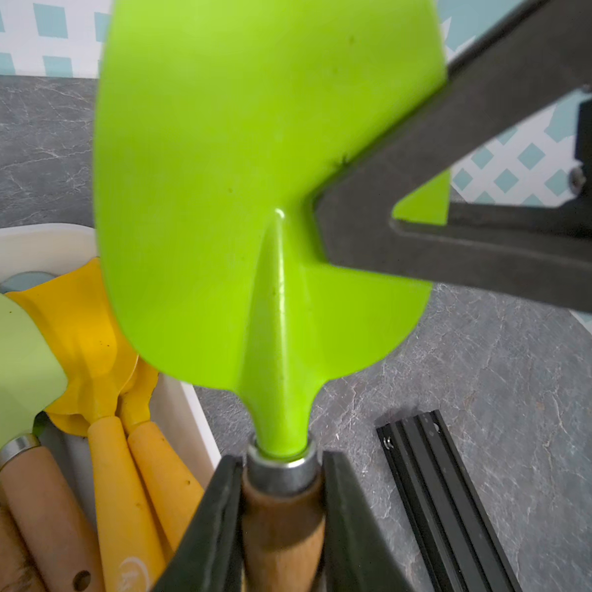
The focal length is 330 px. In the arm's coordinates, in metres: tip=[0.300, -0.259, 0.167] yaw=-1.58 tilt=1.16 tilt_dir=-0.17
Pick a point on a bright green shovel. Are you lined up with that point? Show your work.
Bright green shovel: pixel (250, 93)
Going straight down, the gripper lands at: (279, 474)
Error right in the image ≈ -0.031 m
Error up in the image ≈ 0.035 m
Image right, in the arm's axes = (cos(yaw), sin(yaw)) = (cos(-1.58), sin(-1.58)) = (-0.009, -1.000)
Image up, in the arm's axes = (-sin(yaw), cos(yaw)) = (1.000, -0.009)
Move = error right * image right + error up * image up = -0.031 * (-0.009, -1.000) + 0.035 * (1.000, -0.009) = (0.035, 0.031) m
Target = tip + move = (0.300, -0.259) + (0.035, 0.031) = (0.335, -0.228) m
Distance to move = sqrt(0.035^2 + 0.031^2) = 0.047 m
Lined up (within 0.02 m)? 0.047 >= 0.02, so no
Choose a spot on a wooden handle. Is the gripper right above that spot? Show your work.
Wooden handle: pixel (52, 522)
Going straight down, the gripper lands at: (279, 474)
Error right in the image ≈ -0.075 m
Error up in the image ≈ -0.004 m
Image right, in the arm's axes = (cos(yaw), sin(yaw)) = (cos(-1.58), sin(-1.58)) = (-0.009, -1.000)
Image up, in the arm's axes = (-sin(yaw), cos(yaw)) = (1.000, -0.009)
Move = error right * image right + error up * image up = -0.075 * (-0.009, -1.000) + (-0.004) * (1.000, -0.009) = (-0.003, 0.075) m
Target = tip + move = (0.300, -0.259) + (-0.003, 0.075) = (0.297, -0.184) m
Distance to move = sqrt((-0.003)^2 + 0.075^2) = 0.075 m
Lined up (within 0.02 m)? 0.075 >= 0.02, so no
